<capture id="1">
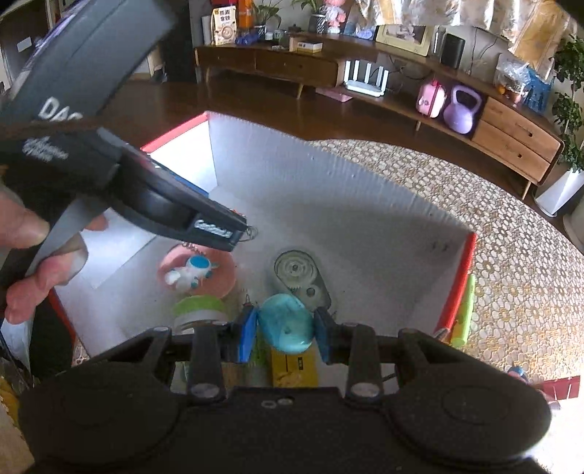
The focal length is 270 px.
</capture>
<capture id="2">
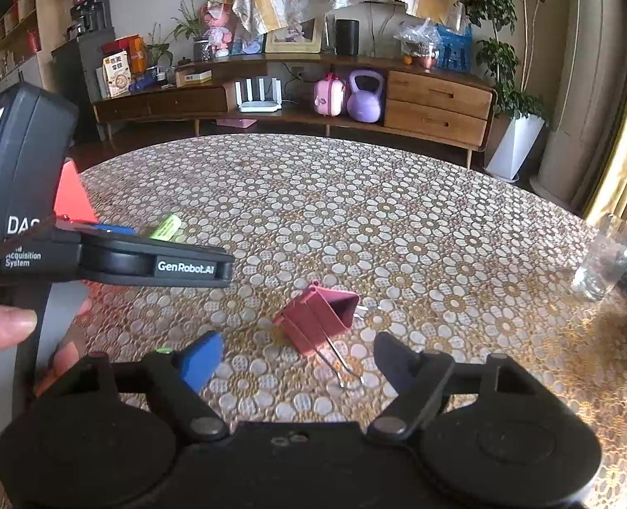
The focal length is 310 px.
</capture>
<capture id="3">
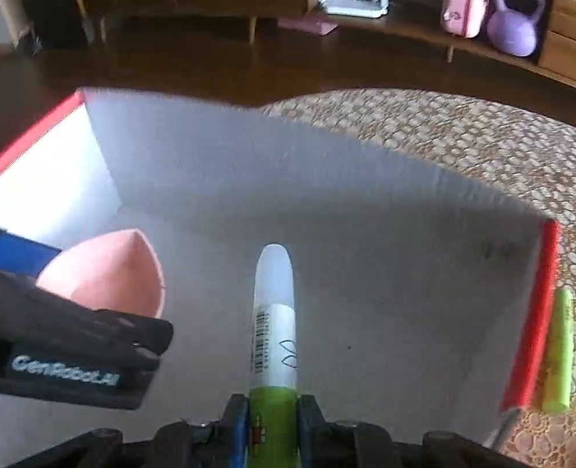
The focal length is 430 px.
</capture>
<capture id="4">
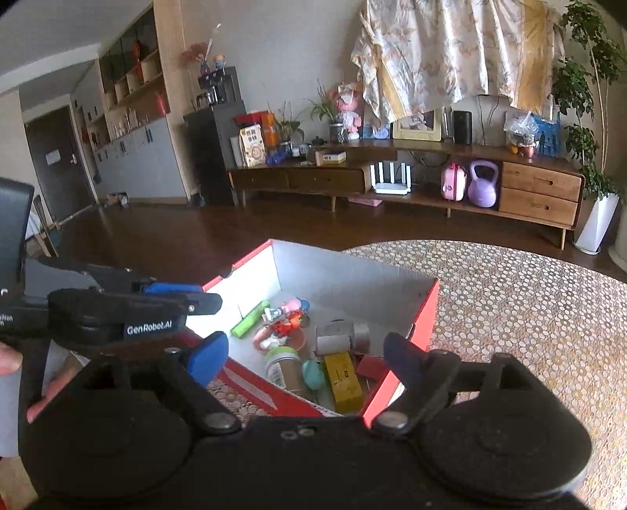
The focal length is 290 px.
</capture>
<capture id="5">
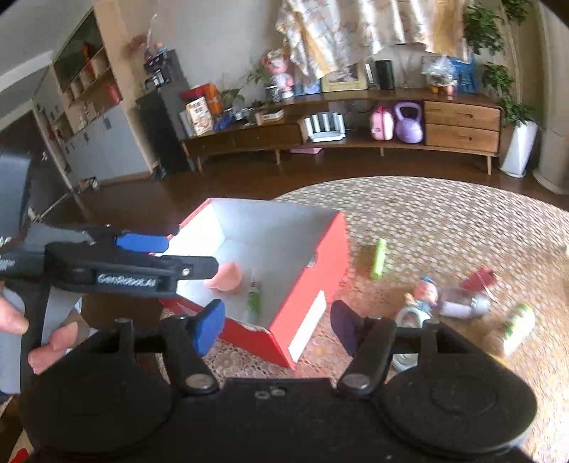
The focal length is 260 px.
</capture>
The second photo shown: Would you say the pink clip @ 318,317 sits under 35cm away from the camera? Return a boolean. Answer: true
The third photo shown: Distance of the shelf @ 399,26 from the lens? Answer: I'd estimate 141.2cm.
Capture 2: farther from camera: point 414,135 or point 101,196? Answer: point 414,135
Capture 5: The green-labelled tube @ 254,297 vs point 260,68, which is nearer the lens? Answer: Looks like the green-labelled tube @ 254,297.
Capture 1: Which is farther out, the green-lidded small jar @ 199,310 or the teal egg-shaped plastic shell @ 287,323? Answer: I think the green-lidded small jar.
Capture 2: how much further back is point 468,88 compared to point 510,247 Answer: 85.9cm behind.
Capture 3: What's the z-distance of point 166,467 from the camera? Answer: Point 166,467 sits about 6.9cm away.
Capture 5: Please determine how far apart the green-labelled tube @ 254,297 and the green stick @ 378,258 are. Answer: ~20.9cm
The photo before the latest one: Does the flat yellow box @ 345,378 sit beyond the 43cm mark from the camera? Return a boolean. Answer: false
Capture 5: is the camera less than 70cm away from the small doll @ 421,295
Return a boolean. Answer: true
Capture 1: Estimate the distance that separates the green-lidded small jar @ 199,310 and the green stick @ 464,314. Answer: Somewhere around 24.2cm.
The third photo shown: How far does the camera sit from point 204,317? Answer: Point 204,317 sits about 25.2cm away.
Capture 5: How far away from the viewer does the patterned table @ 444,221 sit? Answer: Roughly 45.0cm from the viewpoint.
